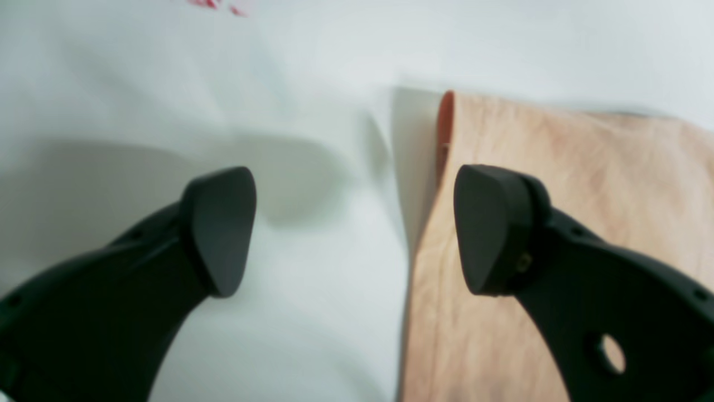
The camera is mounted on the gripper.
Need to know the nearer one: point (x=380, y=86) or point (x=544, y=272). point (x=544, y=272)
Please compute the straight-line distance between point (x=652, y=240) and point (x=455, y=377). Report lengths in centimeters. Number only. 13.9
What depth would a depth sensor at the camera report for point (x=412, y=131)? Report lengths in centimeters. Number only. 15.3
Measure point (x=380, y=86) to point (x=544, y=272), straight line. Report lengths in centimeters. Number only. 11.1
